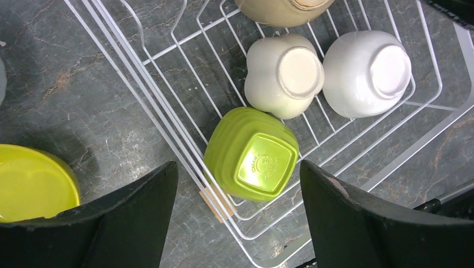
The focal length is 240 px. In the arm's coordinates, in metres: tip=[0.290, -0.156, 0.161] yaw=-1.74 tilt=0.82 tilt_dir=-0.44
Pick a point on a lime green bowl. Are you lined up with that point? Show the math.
Lime green bowl: at (251, 154)
Spot straight below the gripper: (208, 141)
Gap right in the image ≈ 0.036 m
Gap up in the image ≈ -0.010 m
Image right, in the arm's axes = (cos(yaw), sin(yaw)) = (cos(-1.74), sin(-1.74)) = (-0.168, -0.986)
Image up, in the arm's axes = (-sin(yaw), cos(yaw)) = (0.986, -0.168)
Move = gap right × image right + gap up × image up = 0.036 × (-0.168, -0.986) + (-0.010) × (0.986, -0.168) = (-0.016, -0.034) m
New position = tip + move = (0.290, -0.156) + (-0.016, -0.034) = (0.274, -0.190) m
Distance to move = √((-0.016)² + (-0.034)²) = 0.038 m
Lined up (within 0.02 m)? 0.038 ≥ 0.02, so no
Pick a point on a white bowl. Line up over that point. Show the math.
White bowl: at (366, 63)
Spot straight below the gripper: (208, 141)
Gap right in the image ≈ 0.165 m
Gap up in the image ≈ 0.083 m
Image right, in the arm's axes = (cos(yaw), sin(yaw)) = (cos(-1.74), sin(-1.74)) = (-0.168, -0.986)
Image up, in the arm's axes = (-sin(yaw), cos(yaw)) = (0.986, -0.168)
Move = gap right × image right + gap up × image up = 0.165 × (-0.168, -0.986) + 0.083 × (0.986, -0.168) = (0.054, -0.177) m
New position = tip + move = (0.290, -0.156) + (0.054, -0.177) = (0.344, -0.333) m
Distance to move = √(0.054² + (-0.177)²) = 0.185 m
Lined up to begin with (within 0.02 m)? 0.185 ≥ 0.02, so no
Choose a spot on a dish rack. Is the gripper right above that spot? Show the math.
Dish rack: at (208, 34)
Spot straight below the gripper: (208, 141)
Gap right in the image ≈ 0.007 m
Gap up in the image ≈ 0.121 m
Image right, in the arm's axes = (cos(yaw), sin(yaw)) = (cos(-1.74), sin(-1.74)) = (-0.168, -0.986)
Image up, in the arm's axes = (-sin(yaw), cos(yaw)) = (0.986, -0.168)
Move = gap right × image right + gap up × image up = 0.007 × (-0.168, -0.986) + 0.121 × (0.986, -0.168) = (0.118, -0.027) m
New position = tip + move = (0.290, -0.156) + (0.118, -0.027) = (0.408, -0.183) m
Distance to move = √(0.118² + (-0.027)²) = 0.121 m
Lined up (within 0.02 m)? 0.121 ≥ 0.02, so no
